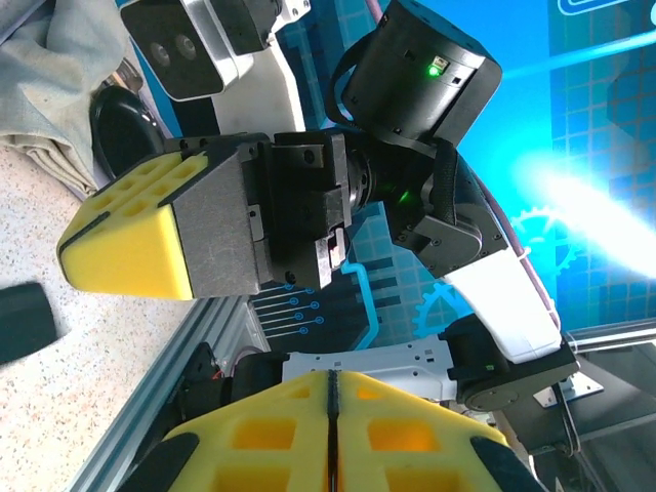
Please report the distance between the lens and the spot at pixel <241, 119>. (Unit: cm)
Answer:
18.3 centimetres.
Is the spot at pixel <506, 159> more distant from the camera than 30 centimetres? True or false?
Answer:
True.
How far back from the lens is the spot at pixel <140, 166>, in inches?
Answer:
6.7 inches.
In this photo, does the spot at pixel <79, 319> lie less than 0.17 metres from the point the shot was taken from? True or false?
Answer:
False.
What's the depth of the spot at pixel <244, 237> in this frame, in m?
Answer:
0.160 metres.
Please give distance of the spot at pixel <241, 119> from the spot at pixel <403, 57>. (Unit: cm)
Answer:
8.3 centimetres.
